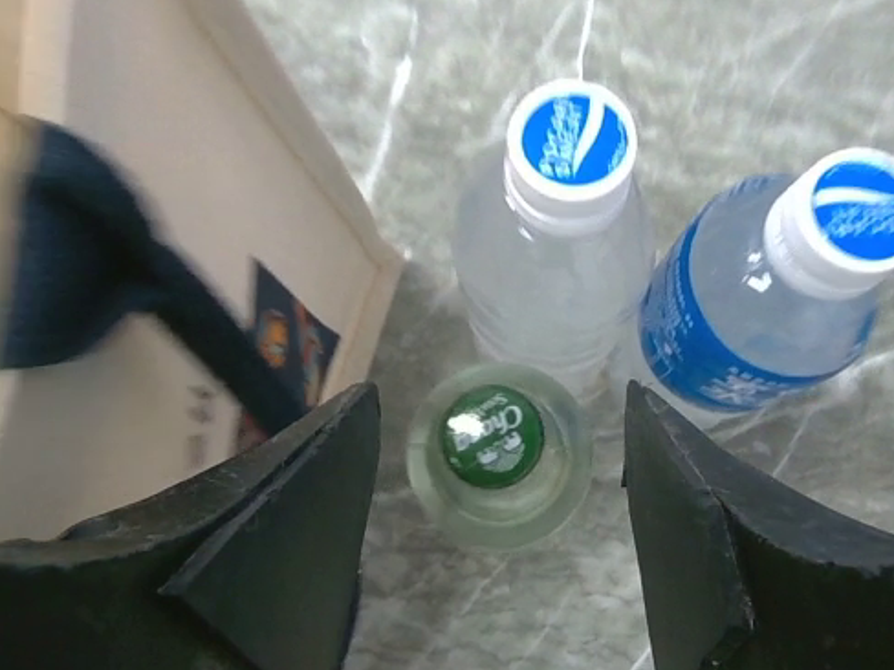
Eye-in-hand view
From the camera's view, which way should the gripper move to reach the Pocari Sweat bottle at (759,301): right or left?
[A] right
[B] left
A
To stop the Pocari Sweat bottle at (759,301) from being pushed sideways into the green-capped bottle at (499,442), which side of the Pocari Sweat bottle at (759,301) should a stopper go on, right or left, as the camera sees it?
[A] right
[B] left
B
